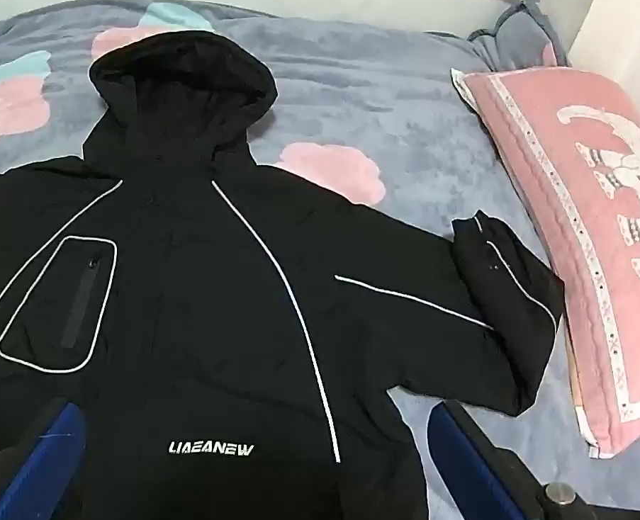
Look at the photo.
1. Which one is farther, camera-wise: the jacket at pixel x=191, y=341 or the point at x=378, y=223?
the point at x=378, y=223
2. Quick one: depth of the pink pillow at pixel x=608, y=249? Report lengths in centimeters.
51.9 centimetres
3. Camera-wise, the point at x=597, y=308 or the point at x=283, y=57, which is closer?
the point at x=597, y=308
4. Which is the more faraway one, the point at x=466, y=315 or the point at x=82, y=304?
the point at x=466, y=315
